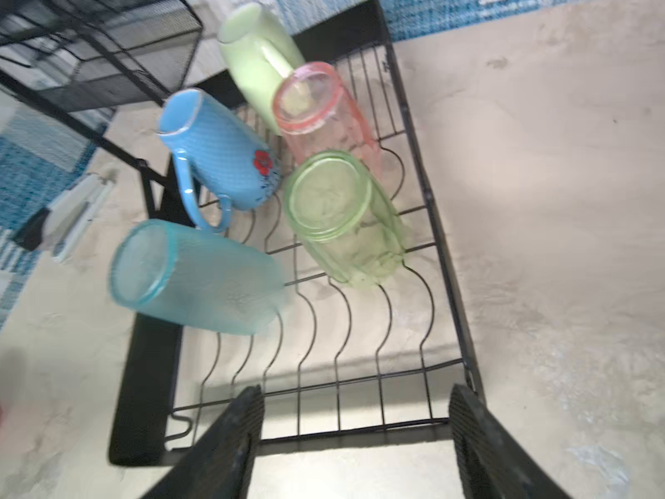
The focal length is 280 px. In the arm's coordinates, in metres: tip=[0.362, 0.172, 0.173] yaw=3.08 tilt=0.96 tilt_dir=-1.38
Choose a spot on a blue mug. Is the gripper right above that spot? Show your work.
Blue mug: pixel (219, 153)
Where the gripper would land: (418, 399)
Error right in the picture ≈ -0.157 m
Error up in the picture ≈ 0.196 m
Picture right, in the arm's axes = (cos(yaw), sin(yaw)) = (cos(3.08), sin(3.08)) = (-0.998, 0.062)
Picture up, in the arm's axes = (-sin(yaw), cos(yaw)) = (-0.062, -0.998)
Move = error right × picture right + error up × picture up = -0.157 × (-0.998, 0.062) + 0.196 × (-0.062, -0.998) = (0.145, -0.205) m
New position = tip + move = (0.362, 0.172) + (0.145, -0.205) = (0.507, -0.033) m
Length of the move = √(0.145² + (-0.205)²) = 0.251 m
Lined up (within 0.02 m)? 0.251 ≥ 0.02, so no
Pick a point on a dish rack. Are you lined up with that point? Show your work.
Dish rack: pixel (358, 361)
Where the gripper would land: (418, 399)
Error right in the picture ≈ -0.051 m
Error up in the picture ≈ 0.028 m
Picture right, in the arm's axes = (cos(yaw), sin(yaw)) = (cos(3.08), sin(3.08)) = (-0.998, 0.062)
Picture up, in the arm's axes = (-sin(yaw), cos(yaw)) = (-0.062, -0.998)
Move = error right × picture right + error up × picture up = -0.051 × (-0.998, 0.062) + 0.028 × (-0.062, -0.998) = (0.049, -0.031) m
New position = tip + move = (0.362, 0.172) + (0.049, -0.031) = (0.411, 0.141) m
Length of the move = √(0.049² + (-0.031)²) = 0.058 m
Lined up (within 0.02 m)? 0.058 ≥ 0.02, so no
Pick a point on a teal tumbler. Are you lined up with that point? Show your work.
Teal tumbler: pixel (186, 276)
Where the gripper would land: (418, 399)
Error right in the picture ≈ -0.139 m
Error up in the picture ≈ 0.072 m
Picture right, in the arm's axes = (cos(yaw), sin(yaw)) = (cos(3.08), sin(3.08)) = (-0.998, 0.062)
Picture up, in the arm's axes = (-sin(yaw), cos(yaw)) = (-0.062, -0.998)
Move = error right × picture right + error up × picture up = -0.139 × (-0.998, 0.062) + 0.072 × (-0.062, -0.998) = (0.134, -0.080) m
New position = tip + move = (0.362, 0.172) + (0.134, -0.080) = (0.496, 0.092) m
Length of the move = √(0.134² + (-0.080)²) = 0.156 m
Lined up (within 0.02 m)? 0.156 ≥ 0.02, so no
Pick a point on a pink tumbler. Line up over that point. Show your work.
Pink tumbler: pixel (322, 122)
Where the gripper would land: (418, 399)
Error right in the picture ≈ -0.045 m
Error up in the picture ≈ 0.187 m
Picture right, in the arm's axes = (cos(yaw), sin(yaw)) = (cos(3.08), sin(3.08)) = (-0.998, 0.062)
Picture up, in the arm's axes = (-sin(yaw), cos(yaw)) = (-0.062, -0.998)
Move = error right × picture right + error up × picture up = -0.045 × (-0.998, 0.062) + 0.187 × (-0.062, -0.998) = (0.033, -0.189) m
New position = tip + move = (0.362, 0.172) + (0.033, -0.189) = (0.395, -0.017) m
Length of the move = √(0.033² + (-0.189)²) = 0.192 m
Already lined up (within 0.02 m)? 0.192 ≥ 0.02, so no
